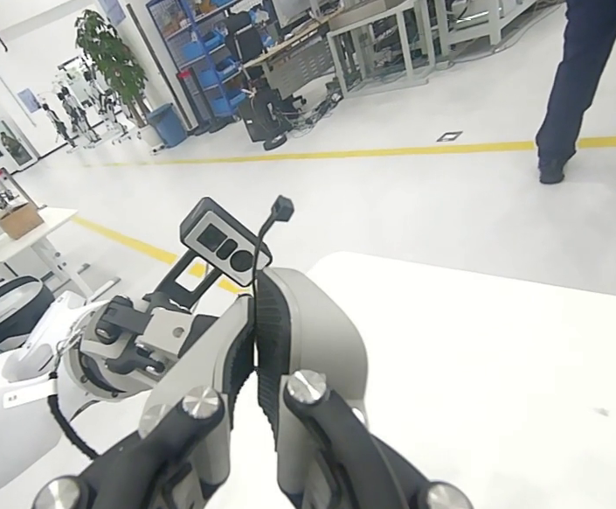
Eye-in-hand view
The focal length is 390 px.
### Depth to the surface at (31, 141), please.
The surface at (31, 141) sits about 5.905 meters away.

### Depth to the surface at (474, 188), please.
The surface at (474, 188) sits about 2.151 meters away.

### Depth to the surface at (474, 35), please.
The surface at (474, 35) sits about 3.672 meters away.

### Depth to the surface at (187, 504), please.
The surface at (187, 504) sits about 0.074 meters away.

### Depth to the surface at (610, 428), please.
The surface at (610, 428) sits about 0.437 meters away.

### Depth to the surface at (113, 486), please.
The surface at (113, 486) sits about 0.061 meters away.

